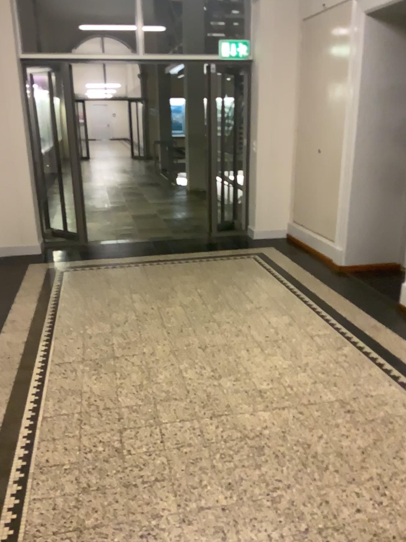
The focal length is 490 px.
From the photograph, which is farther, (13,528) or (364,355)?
(364,355)

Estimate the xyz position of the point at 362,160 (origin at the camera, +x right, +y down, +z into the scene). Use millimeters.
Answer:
(1511, -1052, 4644)

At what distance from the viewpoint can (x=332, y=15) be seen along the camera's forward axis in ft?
15.7

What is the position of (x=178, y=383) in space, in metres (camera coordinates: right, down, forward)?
(-0.15, 0.67, 2.92)

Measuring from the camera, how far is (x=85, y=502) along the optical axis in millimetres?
2024

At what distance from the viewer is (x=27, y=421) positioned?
2.57m

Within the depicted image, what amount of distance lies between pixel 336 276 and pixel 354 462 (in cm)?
265

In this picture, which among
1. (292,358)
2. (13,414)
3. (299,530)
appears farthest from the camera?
(292,358)

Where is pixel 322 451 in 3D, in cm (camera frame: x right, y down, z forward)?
(56, 85, 232)

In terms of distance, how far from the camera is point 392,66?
4457 millimetres

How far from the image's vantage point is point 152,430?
249 centimetres

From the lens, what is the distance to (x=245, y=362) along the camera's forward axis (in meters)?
3.17

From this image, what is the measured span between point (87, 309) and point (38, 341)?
0.63 m

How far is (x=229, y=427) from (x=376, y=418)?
78cm

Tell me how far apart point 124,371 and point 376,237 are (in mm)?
3043

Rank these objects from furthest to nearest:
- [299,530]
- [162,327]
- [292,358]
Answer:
[162,327], [292,358], [299,530]

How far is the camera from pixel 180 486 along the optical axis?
6.92ft

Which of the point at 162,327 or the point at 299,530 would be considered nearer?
the point at 299,530

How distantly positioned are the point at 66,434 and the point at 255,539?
3.55ft

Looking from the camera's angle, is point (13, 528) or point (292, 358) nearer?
point (13, 528)

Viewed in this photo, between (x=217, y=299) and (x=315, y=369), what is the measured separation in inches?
52.8

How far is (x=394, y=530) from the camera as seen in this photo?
189 cm

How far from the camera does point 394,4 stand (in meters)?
3.92
